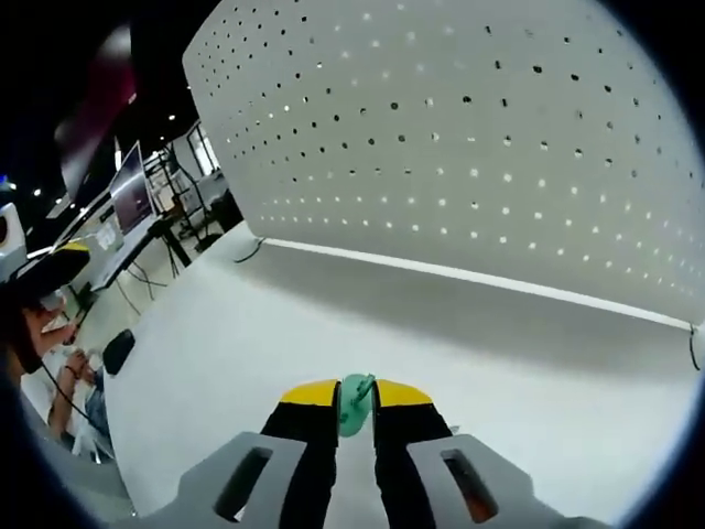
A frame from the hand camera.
nearest pick (the white table at pixel x=220, y=342, the surface at x=236, y=161) = The white table at pixel x=220, y=342
the surface at x=513, y=128 vs the surface at x=362, y=195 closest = The surface at x=513, y=128
camera-to-surface at x=396, y=326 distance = 18 cm
depth of the surface at x=525, y=305 = 16 cm
3D dist the white table at pixel x=220, y=342 to the surface at x=470, y=250 = 27 cm
camera depth of the surface at x=184, y=401 = 16 cm
lens-to-surface at x=470, y=250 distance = 18 cm
